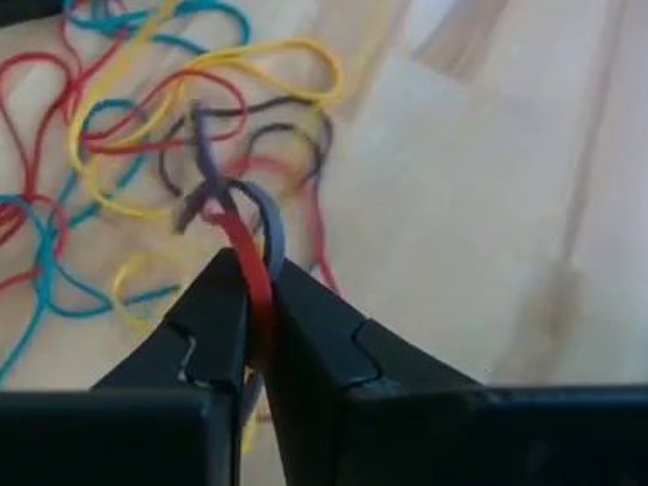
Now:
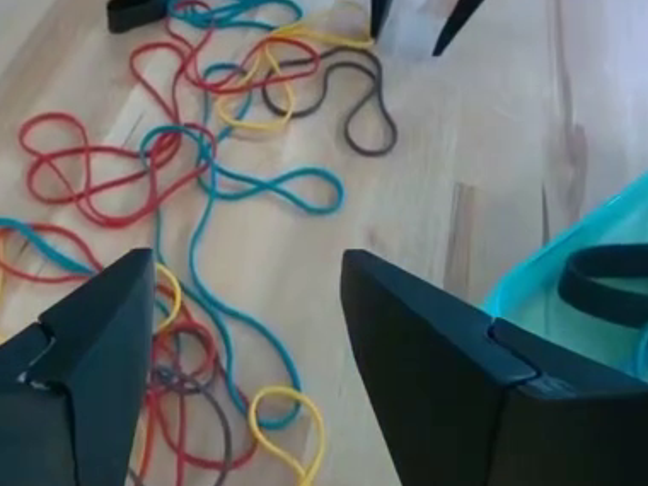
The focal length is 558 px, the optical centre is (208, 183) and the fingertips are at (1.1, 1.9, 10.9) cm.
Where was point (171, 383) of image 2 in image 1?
out of view
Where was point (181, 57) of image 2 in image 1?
[66, 79]
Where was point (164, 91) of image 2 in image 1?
[28, 130]
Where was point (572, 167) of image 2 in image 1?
[549, 339]
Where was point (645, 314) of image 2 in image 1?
out of view
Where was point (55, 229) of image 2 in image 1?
out of view
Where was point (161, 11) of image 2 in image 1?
[53, 5]
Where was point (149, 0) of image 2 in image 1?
out of view
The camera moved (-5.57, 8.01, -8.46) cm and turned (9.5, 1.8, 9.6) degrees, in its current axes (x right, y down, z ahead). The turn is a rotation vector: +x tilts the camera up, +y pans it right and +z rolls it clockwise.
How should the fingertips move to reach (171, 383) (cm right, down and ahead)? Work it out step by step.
Same point in image 1: out of view, so can't triangulate
Depth by eye ~ 21.9 cm
Right of the camera = (x - centre x) * depth / focal length = (171 - 208) * 21.9 / 558 = -1.5 cm
Down from the camera = (y - centre y) * depth / focal length = (383 - 183) * 21.9 / 558 = 7.8 cm
From the fingertips = (right, down, depth) - fingertips = (-1.5, 7.8, 21.9) - (1.1, 1.9, 10.9) = (-2.6, 5.9, 11.0) cm
Between the fingers? no
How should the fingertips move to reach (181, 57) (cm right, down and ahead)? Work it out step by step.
Same point in image 1: (66, 79)
Lens distortion: small
Without the rotation = (66, 79) rotated by (-9.5, -1.8, -9.6) degrees = (42, 198)
Parallax in y = 198 - 57 = 141 px
Pixels from centre = 198 - 183 = 15 px
Depth = (focal length * move down - pixels from centre * move ahead) / parallax = (558 * 8.01 - 15 * (-8.46)) / 141 = (4469.58 - (-126.9)) / 141 = 4596.48 / 141 = 32.6 cm
Right of the camera = (x - centre x) * depth / focal length = (181 - 208) * 32.6 / 558 = -1.6 cm
Down from the camera = (y - centre y) * depth / focal length = (57 - 183) * 32.6 / 558 = -7.4 cm
From the fingertips = (right, down, depth) - fingertips = (-1.6, -7.4, 32.6) - (1.1, 1.9, 10.9) = (-2.7, -9.3, 21.7) cm
Between the fingers? no
